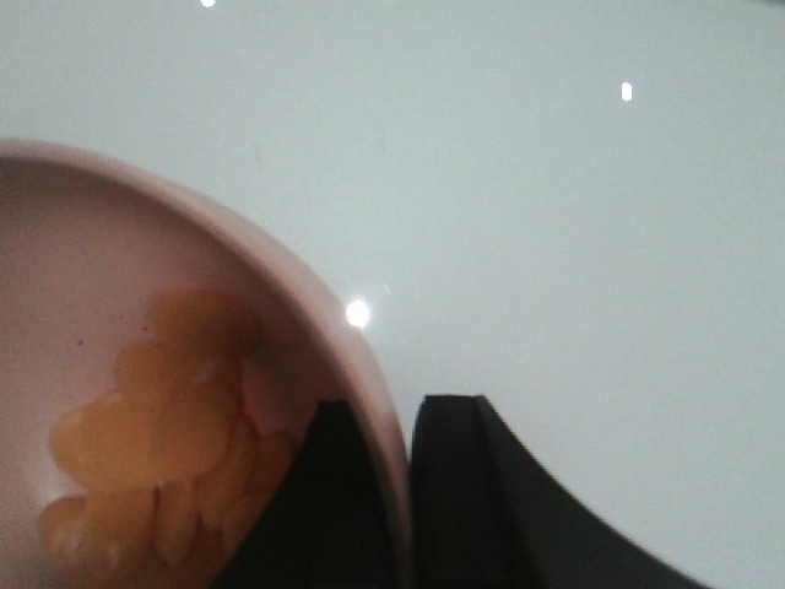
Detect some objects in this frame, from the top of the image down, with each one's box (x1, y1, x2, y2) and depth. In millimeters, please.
orange segment: [153, 290, 262, 356]; 140 mm
orange segment: [115, 341, 189, 409]; 143 mm
orange segment: [152, 384, 240, 481]; 147 mm
orange segment: [85, 393, 161, 488]; 144 mm
orange segment: [49, 407, 123, 492]; 144 mm
orange segment: [197, 417, 258, 529]; 147 mm
orange segment: [248, 432, 294, 493]; 145 mm
orange segment: [153, 481, 199, 566]; 146 mm
orange segment: [39, 491, 155, 587]; 142 mm
orange segment: [221, 495, 271, 555]; 144 mm

